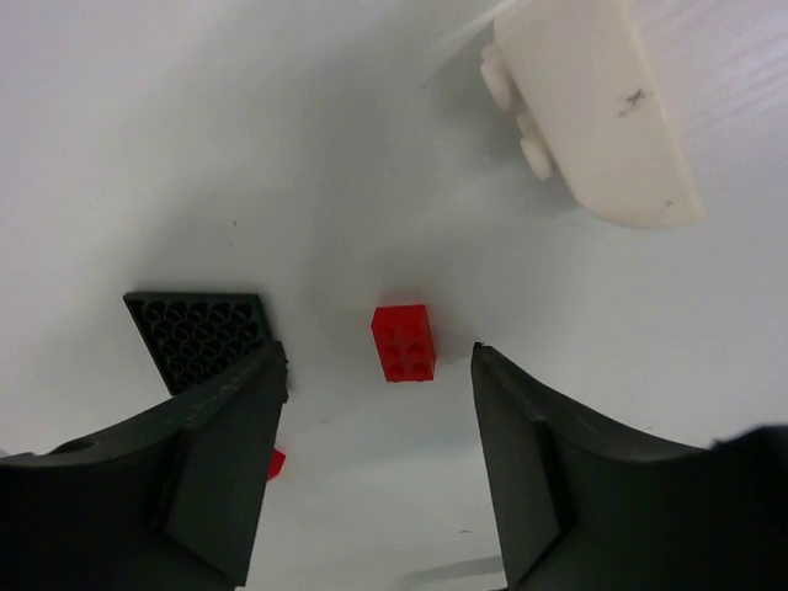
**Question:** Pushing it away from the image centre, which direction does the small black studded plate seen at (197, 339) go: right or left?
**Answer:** left

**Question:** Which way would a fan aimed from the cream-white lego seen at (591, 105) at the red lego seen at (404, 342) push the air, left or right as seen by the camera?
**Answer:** left

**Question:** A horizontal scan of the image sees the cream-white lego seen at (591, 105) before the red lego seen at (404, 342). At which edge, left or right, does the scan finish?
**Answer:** left

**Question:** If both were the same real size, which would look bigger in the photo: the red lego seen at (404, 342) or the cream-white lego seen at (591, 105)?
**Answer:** the cream-white lego

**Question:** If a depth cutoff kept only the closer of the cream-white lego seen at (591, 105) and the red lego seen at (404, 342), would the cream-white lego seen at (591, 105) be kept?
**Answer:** yes

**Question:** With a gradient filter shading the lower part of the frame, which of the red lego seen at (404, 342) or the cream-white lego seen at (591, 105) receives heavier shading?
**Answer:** the red lego

